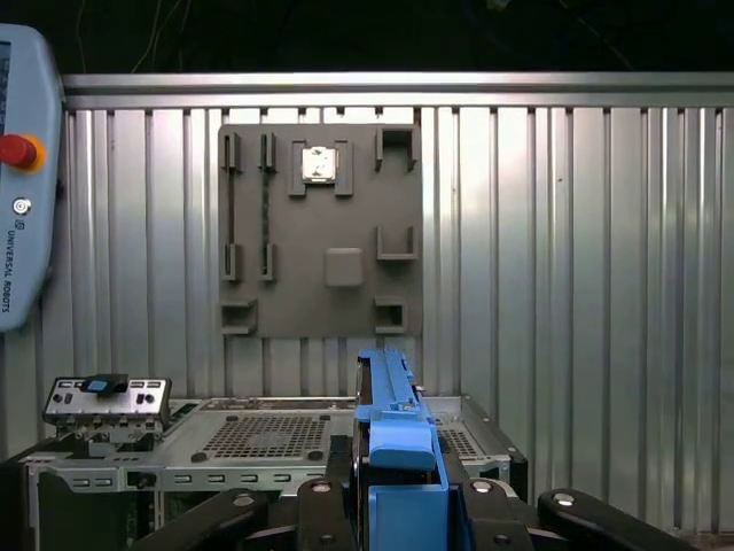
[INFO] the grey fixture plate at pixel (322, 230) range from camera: 46.1 centimetres.
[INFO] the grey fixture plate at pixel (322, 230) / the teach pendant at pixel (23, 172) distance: 29.2 centimetres.
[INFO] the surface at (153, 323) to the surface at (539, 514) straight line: 45.1 centimetres.
